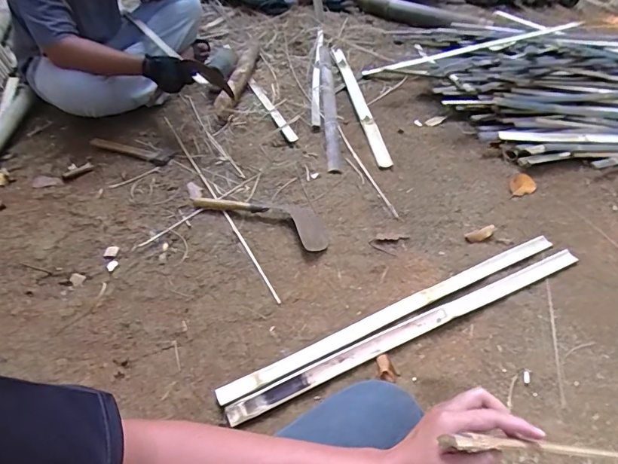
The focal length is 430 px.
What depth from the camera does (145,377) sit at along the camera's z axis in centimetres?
82.4

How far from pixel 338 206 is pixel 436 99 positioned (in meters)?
0.70

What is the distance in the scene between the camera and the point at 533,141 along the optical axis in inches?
53.38

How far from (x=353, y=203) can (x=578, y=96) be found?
0.96 metres

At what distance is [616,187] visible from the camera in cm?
127.7

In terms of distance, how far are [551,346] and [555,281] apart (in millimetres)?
186

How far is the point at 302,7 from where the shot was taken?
85.38 inches

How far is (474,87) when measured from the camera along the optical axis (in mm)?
1517

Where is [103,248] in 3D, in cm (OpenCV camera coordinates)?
(-50.3, 4.2, 104.5)

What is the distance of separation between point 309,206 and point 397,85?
2.631 feet

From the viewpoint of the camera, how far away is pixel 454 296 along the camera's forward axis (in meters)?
0.96

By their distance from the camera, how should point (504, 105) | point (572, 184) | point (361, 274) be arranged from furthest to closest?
1. point (504, 105)
2. point (572, 184)
3. point (361, 274)

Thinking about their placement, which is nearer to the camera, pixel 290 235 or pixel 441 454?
pixel 441 454

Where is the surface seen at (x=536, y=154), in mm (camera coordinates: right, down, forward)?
(709, -243, 1326)

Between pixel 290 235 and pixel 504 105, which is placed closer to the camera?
pixel 290 235

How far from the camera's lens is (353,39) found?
1.97 meters

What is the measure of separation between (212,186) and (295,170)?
0.827 feet

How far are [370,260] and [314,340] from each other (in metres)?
0.26

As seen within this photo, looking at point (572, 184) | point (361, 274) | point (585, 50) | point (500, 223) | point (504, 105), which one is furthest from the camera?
point (585, 50)

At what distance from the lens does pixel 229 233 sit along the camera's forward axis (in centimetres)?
109.1

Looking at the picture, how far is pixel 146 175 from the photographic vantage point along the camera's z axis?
124.7 cm

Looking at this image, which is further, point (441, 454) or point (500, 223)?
point (500, 223)

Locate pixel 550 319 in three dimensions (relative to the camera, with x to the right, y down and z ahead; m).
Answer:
(0.532, 0.192, 0.939)
